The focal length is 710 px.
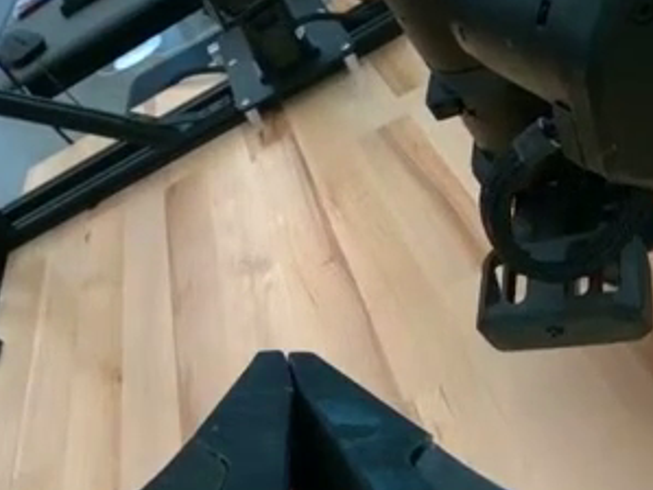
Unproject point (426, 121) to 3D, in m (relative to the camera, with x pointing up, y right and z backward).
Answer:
(0.097, 0.076, -0.580)

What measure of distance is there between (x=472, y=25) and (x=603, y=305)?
0.341ft

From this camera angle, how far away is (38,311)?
62.1 cm

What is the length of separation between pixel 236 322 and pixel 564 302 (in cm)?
29.0

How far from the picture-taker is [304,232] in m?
0.542

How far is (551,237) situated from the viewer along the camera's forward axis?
0.859 ft

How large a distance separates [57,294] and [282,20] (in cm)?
33.3

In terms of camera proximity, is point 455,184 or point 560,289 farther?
point 455,184

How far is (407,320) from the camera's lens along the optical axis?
1.436ft

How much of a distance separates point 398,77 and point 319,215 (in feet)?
0.572

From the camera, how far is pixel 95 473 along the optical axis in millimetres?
446

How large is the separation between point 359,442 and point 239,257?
0.483 meters

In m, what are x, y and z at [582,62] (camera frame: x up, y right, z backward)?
(0.039, 0.054, -0.163)

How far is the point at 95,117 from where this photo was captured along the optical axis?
0.679m

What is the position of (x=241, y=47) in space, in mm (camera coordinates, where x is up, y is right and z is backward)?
(217, -96, -779)

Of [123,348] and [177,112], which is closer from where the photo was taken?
[123,348]

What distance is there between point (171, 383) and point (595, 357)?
26.5cm

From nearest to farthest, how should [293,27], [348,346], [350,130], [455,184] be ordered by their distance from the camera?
[348,346] < [455,184] < [350,130] < [293,27]

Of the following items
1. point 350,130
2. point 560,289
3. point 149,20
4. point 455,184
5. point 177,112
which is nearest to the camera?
point 560,289

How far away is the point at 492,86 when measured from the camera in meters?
0.253

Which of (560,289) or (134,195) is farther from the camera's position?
(134,195)

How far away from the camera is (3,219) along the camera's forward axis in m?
0.715

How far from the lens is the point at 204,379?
0.471 m
